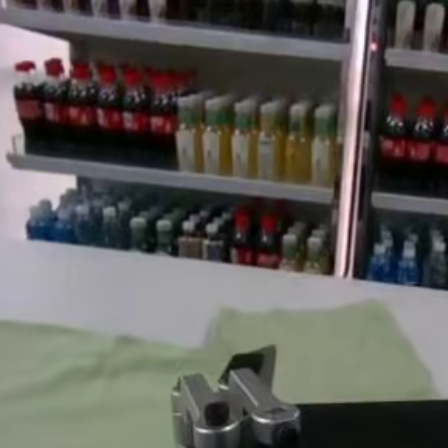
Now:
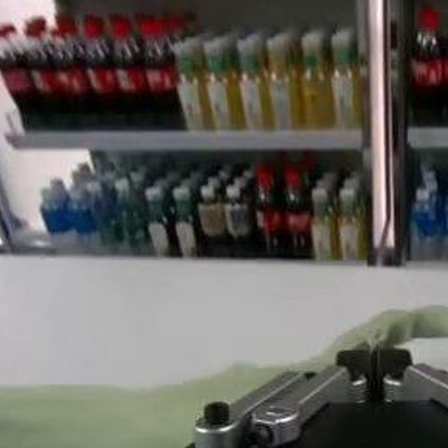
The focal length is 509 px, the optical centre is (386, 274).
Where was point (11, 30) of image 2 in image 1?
[32, 66]
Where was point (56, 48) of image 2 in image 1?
[71, 87]
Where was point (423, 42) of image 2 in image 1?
[392, 123]
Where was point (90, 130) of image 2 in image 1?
[89, 160]
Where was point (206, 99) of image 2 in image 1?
[200, 146]
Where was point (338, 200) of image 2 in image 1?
[305, 247]
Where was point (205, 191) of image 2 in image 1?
[186, 225]
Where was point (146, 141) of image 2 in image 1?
[140, 175]
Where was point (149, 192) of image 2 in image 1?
[134, 220]
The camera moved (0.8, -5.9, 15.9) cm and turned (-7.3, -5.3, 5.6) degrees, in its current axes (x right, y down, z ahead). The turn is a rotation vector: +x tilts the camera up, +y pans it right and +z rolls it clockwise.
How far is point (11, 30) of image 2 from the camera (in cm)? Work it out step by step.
Match in image 1: (32, 66)
Lens distortion: too large to triangulate
Estimated depth ≈ 114.5 cm
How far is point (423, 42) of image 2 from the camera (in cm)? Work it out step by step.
Match in image 1: (392, 123)
Lens distortion: small
With the camera's turn undone = (392, 123) rotated by (7.3, 5.3, -5.6) degrees = (422, 46)
Shift in y = 46 − 42 = 4 px, too small to triangulate
Estimated depth ≈ 106.4 cm
